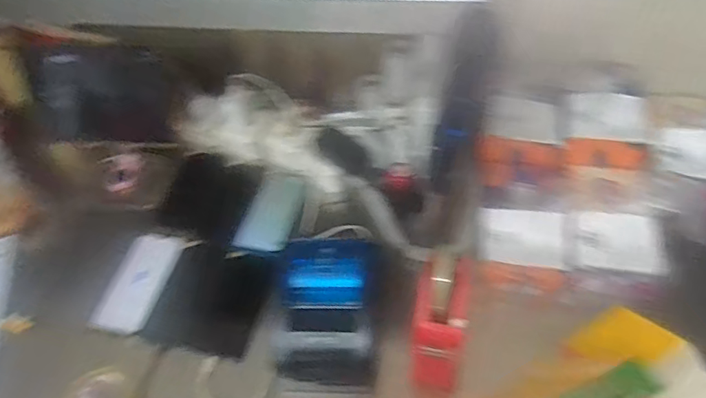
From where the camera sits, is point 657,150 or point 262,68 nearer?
point 657,150

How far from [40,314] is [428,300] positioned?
21.87 inches

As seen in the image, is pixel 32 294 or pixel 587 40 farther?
pixel 587 40

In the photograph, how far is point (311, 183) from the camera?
0.843 m

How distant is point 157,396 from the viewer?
68.7cm

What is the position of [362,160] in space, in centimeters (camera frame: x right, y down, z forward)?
(1.7, -6.4, 86.4)

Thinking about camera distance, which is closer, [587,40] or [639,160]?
[639,160]

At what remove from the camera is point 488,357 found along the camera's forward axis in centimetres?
70.3

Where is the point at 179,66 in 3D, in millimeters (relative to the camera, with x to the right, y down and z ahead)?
(-302, -231, 897)

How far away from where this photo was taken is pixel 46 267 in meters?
0.781

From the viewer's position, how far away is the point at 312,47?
1039mm

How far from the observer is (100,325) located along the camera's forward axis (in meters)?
0.714

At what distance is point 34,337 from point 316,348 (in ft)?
1.380

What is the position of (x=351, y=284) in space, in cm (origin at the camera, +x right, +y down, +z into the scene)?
(-0.2, 10.5, 63.2)

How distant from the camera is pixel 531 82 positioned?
741 mm

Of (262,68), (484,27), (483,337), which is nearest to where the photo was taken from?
(483,337)

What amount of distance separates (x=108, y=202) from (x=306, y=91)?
1.463 feet

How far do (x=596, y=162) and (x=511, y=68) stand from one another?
0.629 feet

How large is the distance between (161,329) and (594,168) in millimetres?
667

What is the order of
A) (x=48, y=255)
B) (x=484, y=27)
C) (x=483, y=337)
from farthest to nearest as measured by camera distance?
(x=484, y=27) → (x=48, y=255) → (x=483, y=337)

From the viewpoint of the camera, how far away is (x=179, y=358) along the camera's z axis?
705mm

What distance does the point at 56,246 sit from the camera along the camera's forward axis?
0.802 meters

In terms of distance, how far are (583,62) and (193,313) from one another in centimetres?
75.7
